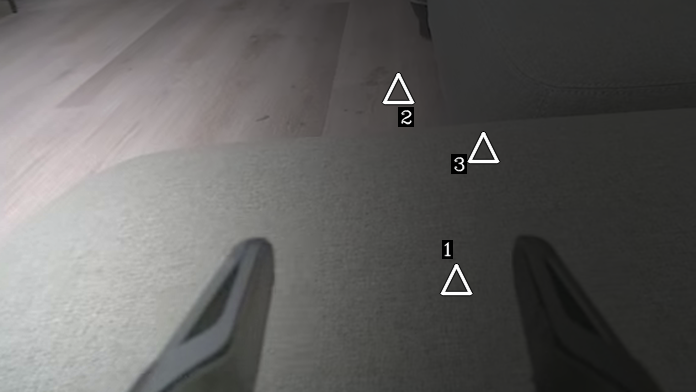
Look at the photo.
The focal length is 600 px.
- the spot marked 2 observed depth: 150.2 centimetres
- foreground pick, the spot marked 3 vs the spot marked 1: the spot marked 1
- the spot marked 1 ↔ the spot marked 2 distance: 128.1 centimetres
